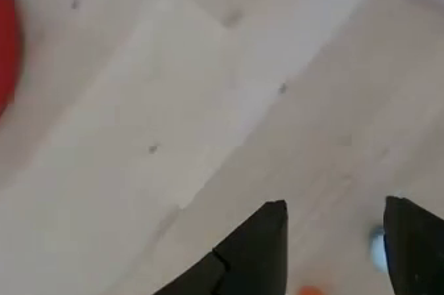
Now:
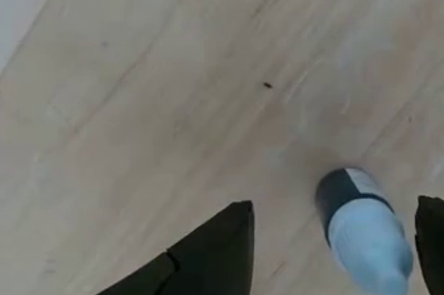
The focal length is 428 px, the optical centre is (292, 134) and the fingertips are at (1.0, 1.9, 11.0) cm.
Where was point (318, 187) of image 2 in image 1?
[369, 231]
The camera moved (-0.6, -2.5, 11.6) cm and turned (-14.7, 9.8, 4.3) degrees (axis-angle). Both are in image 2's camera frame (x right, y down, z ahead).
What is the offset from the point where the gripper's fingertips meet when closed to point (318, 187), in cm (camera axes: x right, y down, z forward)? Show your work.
Match in image 1: (369, 231)
Lens distortion: small
Without the rotation = (369, 231) rotated by (14.7, -9.8, -4.3) degrees = (296, 116)
Shift in y = 116 − 187 = -71 px
Pixels from centre = 116 − 134 = -18 px
Depth = (focal length × move down − pixels from centre × move ahead) / shift = (428 × (-2.5) − (-18) × 11.6) / (-71) = (-1070 − (-208.8)) / (-71) = -861.2 / (-71) = 12.1 cm
Right of the camera = (x − centre x) × depth / focal length = (318 − 292) × 12.1 / 428 = 0.7 cm
Down from the camera = (y − centre y) × depth / focal length = (187 − 134) × 12.1 / 428 = 1.5 cm
From the fingertips = (right, down, depth) − fingertips = (0.7, 1.5, 12.1) − (1.0, 1.9, 11.0) = (-0.3, -0.4, 1.1) cm
Between the fingers? maybe
